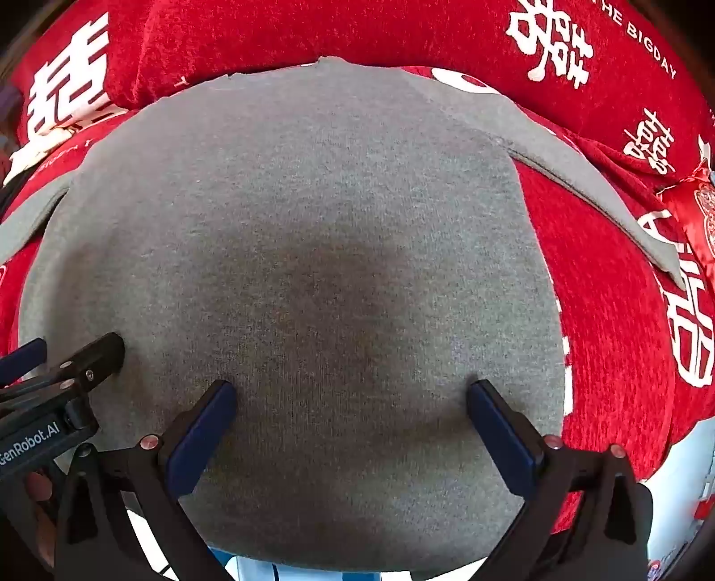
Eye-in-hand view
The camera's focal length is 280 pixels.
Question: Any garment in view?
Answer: Yes.

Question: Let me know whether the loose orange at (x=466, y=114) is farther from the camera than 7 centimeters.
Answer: I don't see a loose orange.

